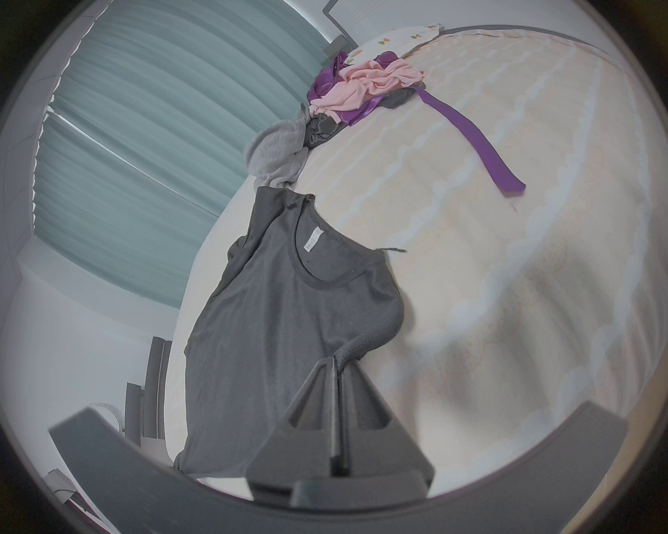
**Question:** Depth reading at pixel [192, 360]?
**Answer:** 34.9 cm

**Question:** What distance is pixel [292, 272] from the camera at?
**Answer:** 21.7 cm

**Question:** Please report how much more distance separates the camera from pixel [191, 162] than from pixel [317, 264].
**Answer:** 88.1 cm

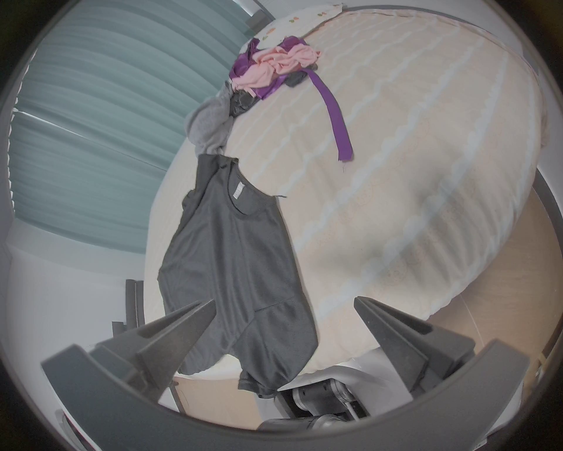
**Question:** Depth reading at pixel [313, 353]?
**Answer:** 14.0 cm

**Question:** What distance is pixel [377, 106] from the camera at?
**Answer:** 15.1 cm

**Question:** Please report how much more distance separates the camera from pixel [212, 162] than from pixel [227, 287].
**Answer:** 9.8 cm

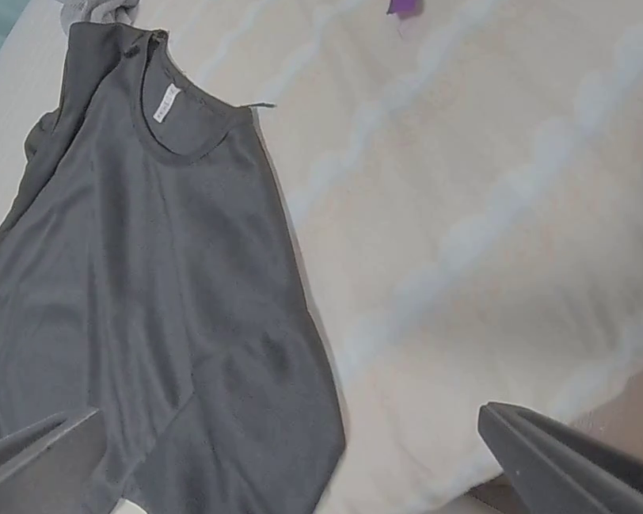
**Question:** Depth reading at pixel [80, 93]?
**Answer:** 35.7 cm

**Question:** What distance is pixel [471, 191] from the camera at?
**Answer:** 16.5 cm

**Question:** Please report how much more distance separates the camera from pixel [249, 269] than from pixel [351, 413].
**Answer:** 3.5 cm

